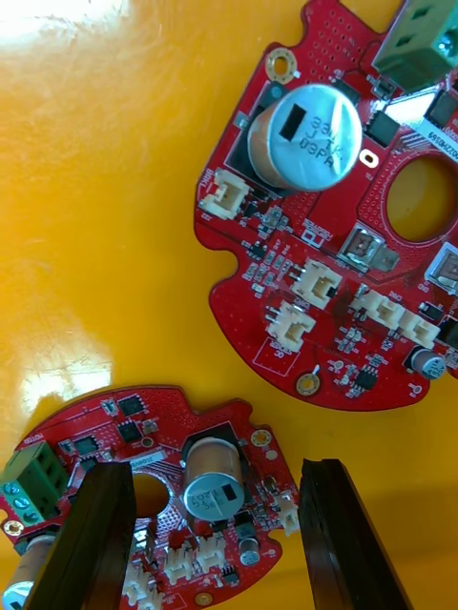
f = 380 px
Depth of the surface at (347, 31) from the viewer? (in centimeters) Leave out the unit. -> 7.0
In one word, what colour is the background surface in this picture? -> Yellow
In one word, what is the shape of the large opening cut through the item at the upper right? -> Round
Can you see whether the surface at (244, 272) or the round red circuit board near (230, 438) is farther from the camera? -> round red circuit board near (230, 438)
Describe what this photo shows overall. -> Two red circuit boards lie on a glossy yellow-orange surface, each fitted with silver capacitors, white connectors and a green terminal block. One is at the upper right and the other at the lower left, both partly cut off by the frame. Two dark gripper fingers reach in from the bottom edge.
